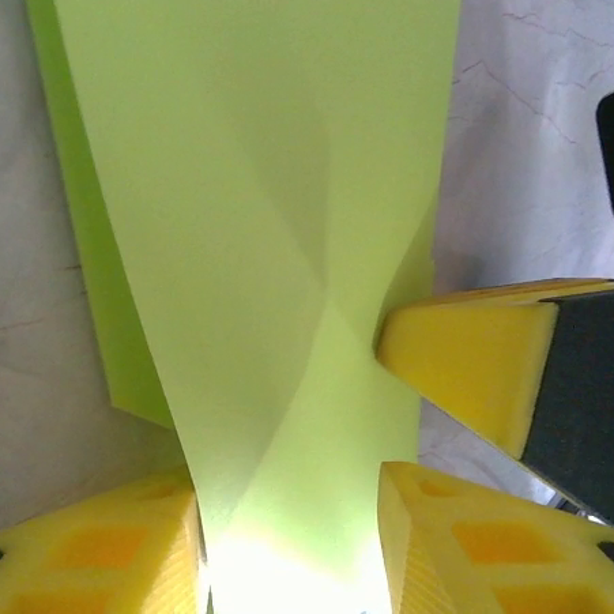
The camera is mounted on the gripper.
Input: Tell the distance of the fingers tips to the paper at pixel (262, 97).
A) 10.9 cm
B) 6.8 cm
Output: B) 6.8 cm
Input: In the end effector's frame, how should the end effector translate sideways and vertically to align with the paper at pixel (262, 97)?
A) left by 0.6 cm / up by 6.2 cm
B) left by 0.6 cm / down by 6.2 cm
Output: A) left by 0.6 cm / up by 6.2 cm
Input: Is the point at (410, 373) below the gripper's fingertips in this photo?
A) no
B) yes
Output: A) no
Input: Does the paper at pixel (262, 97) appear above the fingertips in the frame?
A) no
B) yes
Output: B) yes
